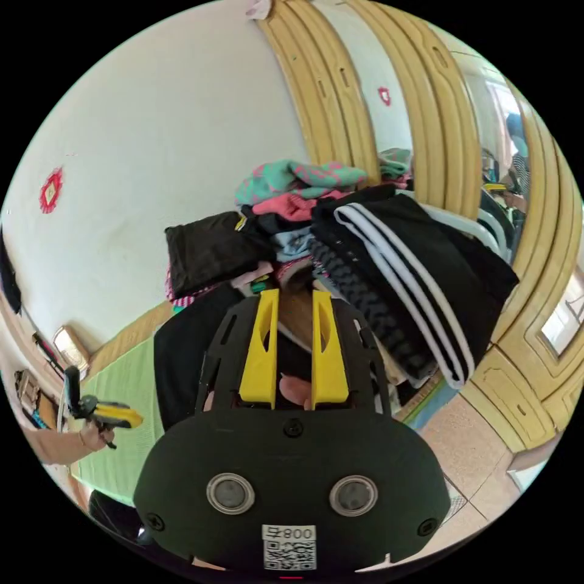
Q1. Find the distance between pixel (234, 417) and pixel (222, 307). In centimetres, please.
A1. 18.7cm or so.

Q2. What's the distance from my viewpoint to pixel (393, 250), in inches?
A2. It's 5.8in away.

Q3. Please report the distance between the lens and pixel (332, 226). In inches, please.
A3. 8.3in from the camera.

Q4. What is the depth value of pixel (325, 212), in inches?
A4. 7.9in.

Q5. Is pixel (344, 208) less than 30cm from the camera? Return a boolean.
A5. true

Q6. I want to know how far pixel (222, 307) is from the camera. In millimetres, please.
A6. Looks like 218mm.

